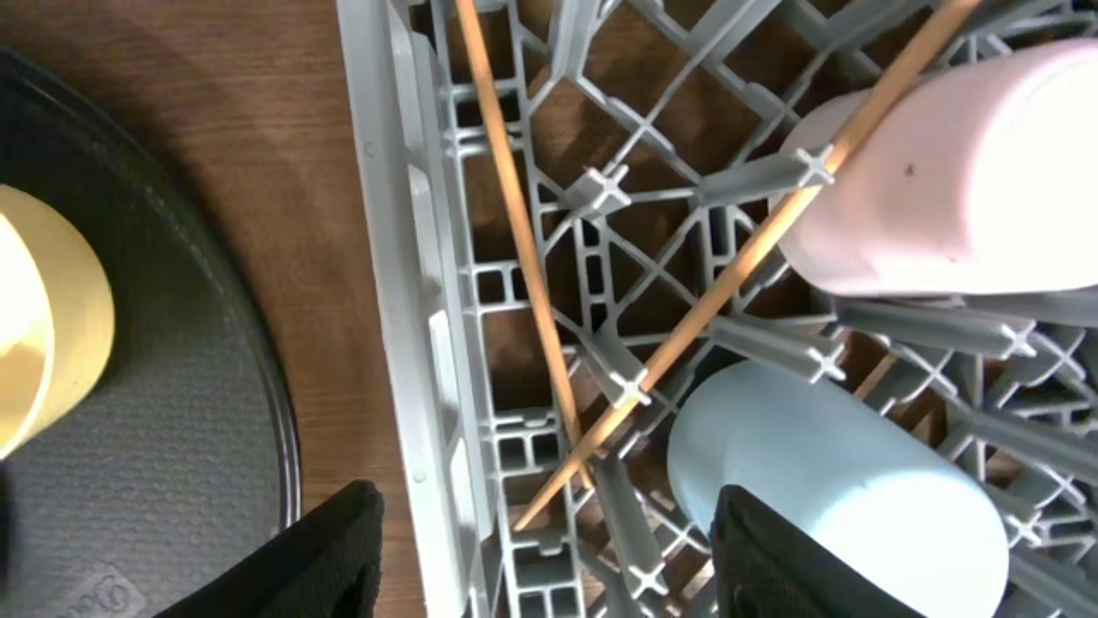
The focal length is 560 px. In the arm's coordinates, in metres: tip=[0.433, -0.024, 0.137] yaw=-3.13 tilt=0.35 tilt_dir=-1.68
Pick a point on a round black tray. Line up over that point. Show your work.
Round black tray: at (150, 488)
Spot straight below the gripper: (530, 364)
Error right in the image ≈ -0.163 m
Error up in the image ≈ -0.055 m
Image right, in the arm's axes = (cos(yaw), sin(yaw)) = (cos(-3.13), sin(-3.13)) = (-1.000, -0.012)
Image up, in the arm's axes = (-sin(yaw), cos(yaw)) = (0.012, -1.000)
Move = error right × image right + error up × image up = -0.163 × (-1.000, -0.012) + (-0.055) × (0.012, -1.000) = (0.162, 0.057) m
Goal = tip + move = (0.433, -0.024) + (0.162, 0.057) = (0.595, 0.033) m
Distance to move = √(0.162² + 0.057²) = 0.172 m
Already lined up (within 0.02 m)? 0.172 ≥ 0.02, so no
